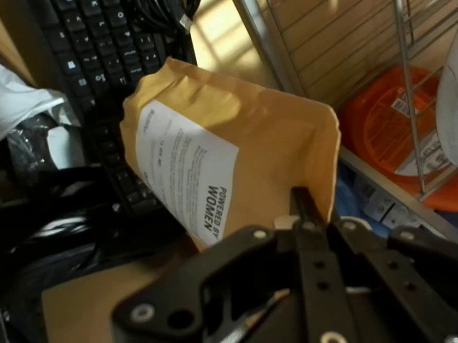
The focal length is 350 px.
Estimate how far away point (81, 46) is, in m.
0.339
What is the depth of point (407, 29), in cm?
52.8
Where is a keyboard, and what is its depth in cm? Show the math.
Location: (102, 50)
Edges: (72, 106), (189, 36)
Apparent size = sqrt((189 - 72)^2 + (106 - 36)^2) = 136 px
Real size ≈ 14.5 cm
Distance from the camera = focal length * real size / apparent size = 350 * 14.5 / 136 = 37.3 cm
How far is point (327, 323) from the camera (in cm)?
7.3
